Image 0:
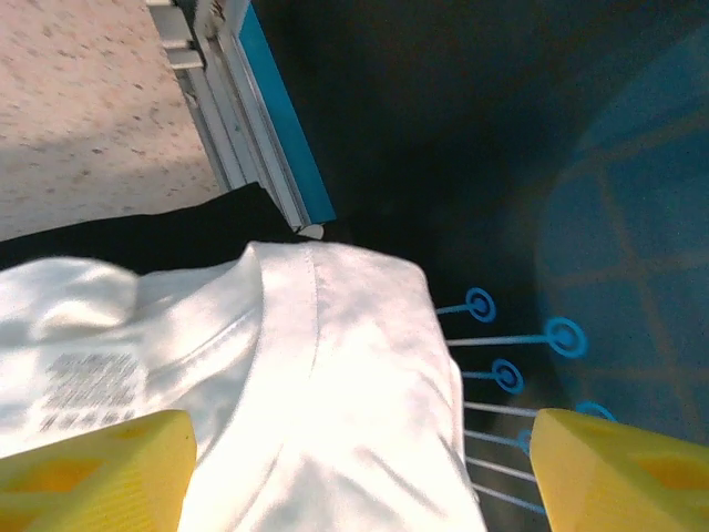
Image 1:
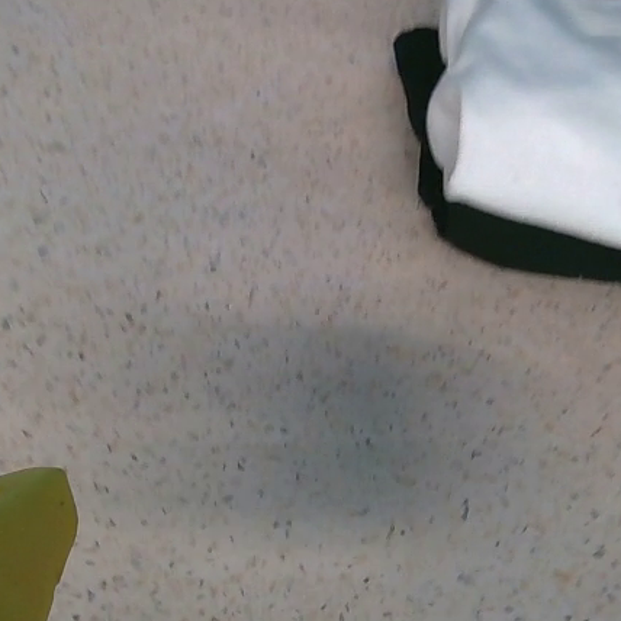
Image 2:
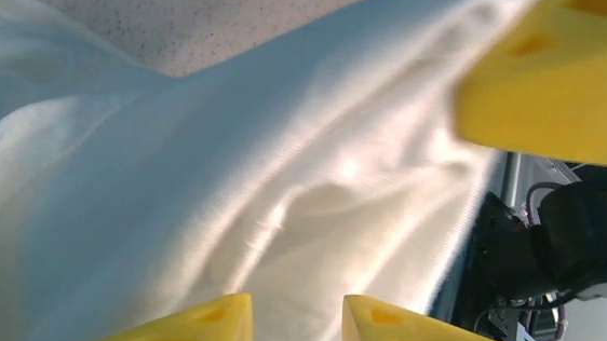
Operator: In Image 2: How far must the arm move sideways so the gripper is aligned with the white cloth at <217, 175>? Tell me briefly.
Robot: Roughly 1.7 centimetres left for the white cloth at <217, 175>.
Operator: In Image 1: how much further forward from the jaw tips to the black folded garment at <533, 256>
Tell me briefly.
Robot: Something like 16.6 centimetres.
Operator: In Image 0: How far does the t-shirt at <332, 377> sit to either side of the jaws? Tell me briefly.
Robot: 1.0 centimetres left or so.
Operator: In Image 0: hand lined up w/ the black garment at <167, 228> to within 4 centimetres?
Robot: No
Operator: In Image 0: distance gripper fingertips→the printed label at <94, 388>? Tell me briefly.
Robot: Looks like 8.6 centimetres.
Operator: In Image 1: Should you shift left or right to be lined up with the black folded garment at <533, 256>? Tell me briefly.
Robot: From what I can see, right.
